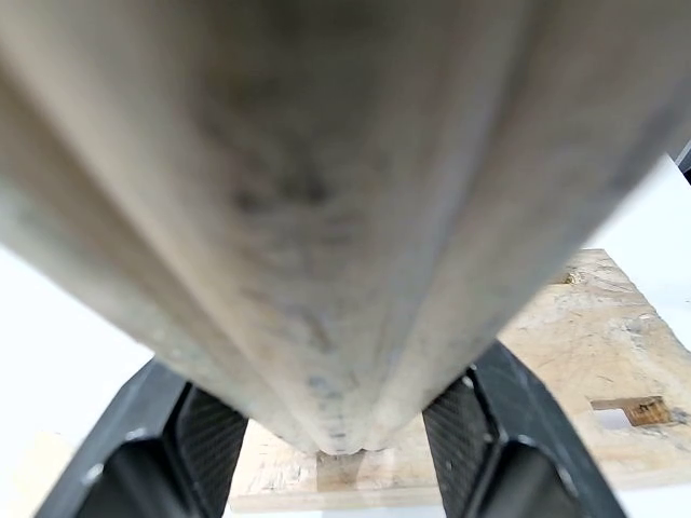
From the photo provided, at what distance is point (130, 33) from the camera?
0.096 ft

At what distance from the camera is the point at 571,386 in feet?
0.39

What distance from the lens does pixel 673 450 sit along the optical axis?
10.2 cm

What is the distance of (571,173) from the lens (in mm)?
36

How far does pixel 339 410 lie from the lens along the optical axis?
7.1 centimetres

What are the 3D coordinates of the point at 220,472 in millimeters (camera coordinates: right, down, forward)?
(-27, 41, 69)

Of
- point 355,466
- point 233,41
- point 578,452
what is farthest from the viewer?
point 355,466

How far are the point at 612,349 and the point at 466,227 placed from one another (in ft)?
0.42

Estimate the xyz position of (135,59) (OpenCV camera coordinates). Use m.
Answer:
(-0.020, -0.020, 0.030)

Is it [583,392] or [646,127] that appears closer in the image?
[646,127]

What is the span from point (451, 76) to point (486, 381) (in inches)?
2.06

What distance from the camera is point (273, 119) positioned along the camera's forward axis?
0.03 meters

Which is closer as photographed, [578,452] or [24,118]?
[24,118]

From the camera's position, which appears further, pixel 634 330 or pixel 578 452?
pixel 634 330

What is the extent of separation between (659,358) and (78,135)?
0.18m

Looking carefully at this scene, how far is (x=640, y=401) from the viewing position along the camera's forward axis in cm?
11.1

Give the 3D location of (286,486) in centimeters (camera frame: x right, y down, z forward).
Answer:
(-1.9, 6.5, 10.2)

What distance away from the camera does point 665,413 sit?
0.11m

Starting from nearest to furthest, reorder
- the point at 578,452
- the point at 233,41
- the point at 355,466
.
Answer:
the point at 233,41, the point at 578,452, the point at 355,466

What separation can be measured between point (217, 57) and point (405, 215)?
0.02 m

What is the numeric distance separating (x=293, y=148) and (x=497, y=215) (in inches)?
0.96

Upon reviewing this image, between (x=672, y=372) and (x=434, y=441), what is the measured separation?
11.1 cm

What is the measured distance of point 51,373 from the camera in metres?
0.18
